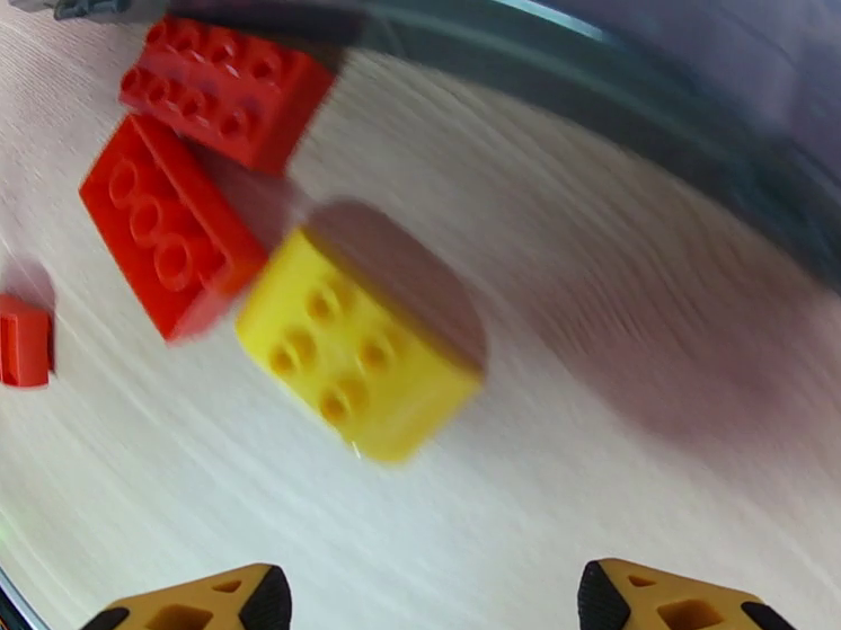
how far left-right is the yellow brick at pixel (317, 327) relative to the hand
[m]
0.027 m left
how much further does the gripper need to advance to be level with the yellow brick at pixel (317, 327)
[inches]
About 1.6 in
